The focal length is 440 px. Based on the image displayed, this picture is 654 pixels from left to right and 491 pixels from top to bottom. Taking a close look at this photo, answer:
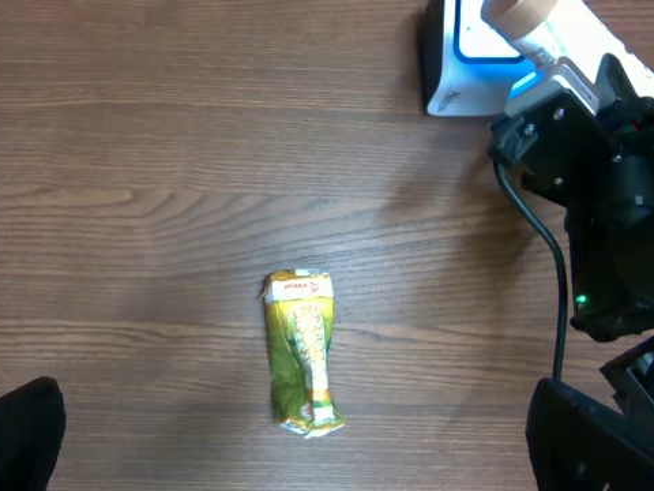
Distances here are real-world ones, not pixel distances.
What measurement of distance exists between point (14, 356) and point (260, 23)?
1.294 feet

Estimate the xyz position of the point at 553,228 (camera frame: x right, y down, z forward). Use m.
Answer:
(0.227, -0.017, 0.465)

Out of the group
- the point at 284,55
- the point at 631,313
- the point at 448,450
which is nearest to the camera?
the point at 631,313

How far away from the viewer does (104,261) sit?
15.31 inches

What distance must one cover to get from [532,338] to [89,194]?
0.44 metres

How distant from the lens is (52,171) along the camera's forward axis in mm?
393

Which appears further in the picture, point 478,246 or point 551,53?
point 478,246

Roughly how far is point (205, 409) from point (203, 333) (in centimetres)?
6.7

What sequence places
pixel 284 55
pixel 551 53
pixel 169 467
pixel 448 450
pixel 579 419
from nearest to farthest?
pixel 579 419 < pixel 551 53 < pixel 169 467 < pixel 448 450 < pixel 284 55

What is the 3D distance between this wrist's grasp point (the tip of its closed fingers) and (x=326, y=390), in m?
0.27

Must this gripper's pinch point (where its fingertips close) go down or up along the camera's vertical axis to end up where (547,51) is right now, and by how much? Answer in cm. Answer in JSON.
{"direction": "up", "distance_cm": 17.2}

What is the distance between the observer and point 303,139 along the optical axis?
0.44 m

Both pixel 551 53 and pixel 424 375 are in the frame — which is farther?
pixel 424 375

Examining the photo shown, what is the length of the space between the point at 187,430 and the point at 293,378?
110 mm

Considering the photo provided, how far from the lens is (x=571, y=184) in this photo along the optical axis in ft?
1.09

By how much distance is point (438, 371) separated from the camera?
0.42 m

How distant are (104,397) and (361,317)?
24.2 centimetres

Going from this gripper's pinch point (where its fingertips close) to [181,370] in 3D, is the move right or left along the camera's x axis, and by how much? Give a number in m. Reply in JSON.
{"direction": "left", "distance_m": 0.121}

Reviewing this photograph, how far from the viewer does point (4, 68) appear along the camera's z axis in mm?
399

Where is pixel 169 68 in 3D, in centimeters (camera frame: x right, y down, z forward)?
(-15.6, -17.5, 42.5)

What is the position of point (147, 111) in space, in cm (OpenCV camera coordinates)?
(-17.4, -13.0, 41.6)

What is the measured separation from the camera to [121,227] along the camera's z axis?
1.298 feet

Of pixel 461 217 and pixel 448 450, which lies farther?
pixel 461 217

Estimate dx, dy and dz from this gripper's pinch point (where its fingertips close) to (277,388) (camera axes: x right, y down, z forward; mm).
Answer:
(-35, 90, 287)

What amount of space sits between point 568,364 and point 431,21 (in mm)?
358

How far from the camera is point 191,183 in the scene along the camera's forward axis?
412 millimetres

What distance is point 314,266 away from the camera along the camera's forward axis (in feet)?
1.38
